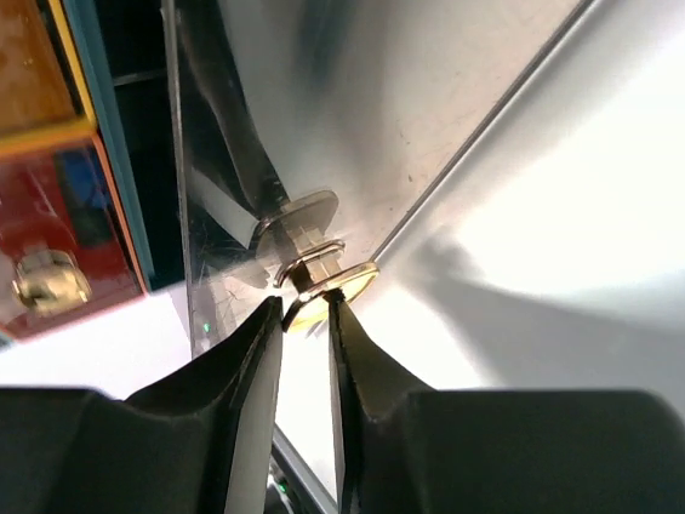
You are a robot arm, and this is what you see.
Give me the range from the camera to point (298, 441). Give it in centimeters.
I'd say 45.0 centimeters.
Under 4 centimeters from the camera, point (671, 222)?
no
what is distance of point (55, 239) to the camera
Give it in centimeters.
That's 18.2 centimeters.
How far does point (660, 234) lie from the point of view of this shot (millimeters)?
Roughly 90 millimeters from the viewpoint.
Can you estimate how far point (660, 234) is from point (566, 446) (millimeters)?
Estimated: 75 millimeters.
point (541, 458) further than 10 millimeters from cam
yes
